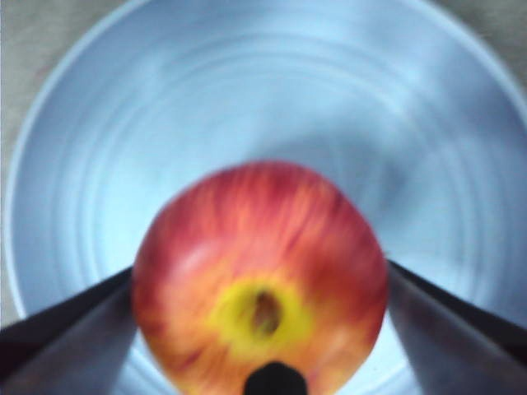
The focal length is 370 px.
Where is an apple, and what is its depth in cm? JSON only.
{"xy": [260, 271], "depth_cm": 8.4}
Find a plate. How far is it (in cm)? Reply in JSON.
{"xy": [380, 95], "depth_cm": 13.9}
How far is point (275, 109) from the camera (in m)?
0.147
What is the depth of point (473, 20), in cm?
13.4
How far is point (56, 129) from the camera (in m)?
0.132
